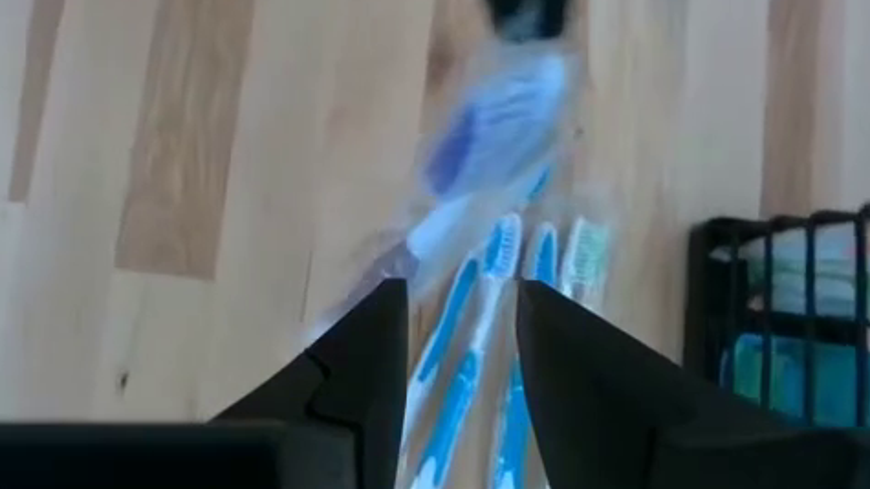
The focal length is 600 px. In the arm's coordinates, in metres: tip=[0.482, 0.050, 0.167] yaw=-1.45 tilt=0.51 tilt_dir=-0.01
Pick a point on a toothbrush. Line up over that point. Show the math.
Toothbrush: at (502, 253)
Where the gripper would land: (403, 295)
Gap right in the picture: about 0.047 m
Gap up in the picture: about 0.020 m
Picture right, in the arm's axes = (cos(yaw), sin(yaw)) = (cos(-1.45), sin(-1.45)) = (0.121, -0.993)
Picture up, in the arm's axes = (-sin(yaw), cos(yaw)) = (0.993, 0.121)
Move = gap right * picture right + gap up * picture up = 0.047 * (0.121, -0.993) + 0.020 * (0.993, 0.121) = (0.026, -0.044) m
New position = tip + move = (0.482, 0.050) + (0.026, -0.044) = (0.508, 0.006) m
Distance to move = sqrt(0.026^2 + (-0.044)^2) = 0.051 m
Lined up before moving (within 0.02 m)? 0.051 >= 0.02, so no
